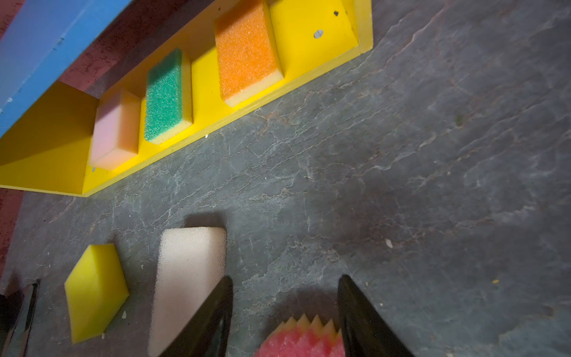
**To make 'the white sponge at pixel column 191, row 268 is ___ the camera than the pink sponge at pixel column 117, row 119' false, which would you put in the blank, farther from or closer to?**
farther from

**An instruction says 'move ___ from the orange sponge at pixel column 248, row 61 to reach the pink sponge at pixel column 117, row 119' in the camera's view. Which word would make it wrong, left or right?**
right

**If the picture were rotated 90 degrees to the left, would the orange sponge at pixel column 248, row 61 sit below or above the pink sponge at pixel column 117, row 119?**
above

**Suppose the lens faces south horizontally: is the green sponge at pixel column 169, row 94 more to the east or west of the image centre?**
east

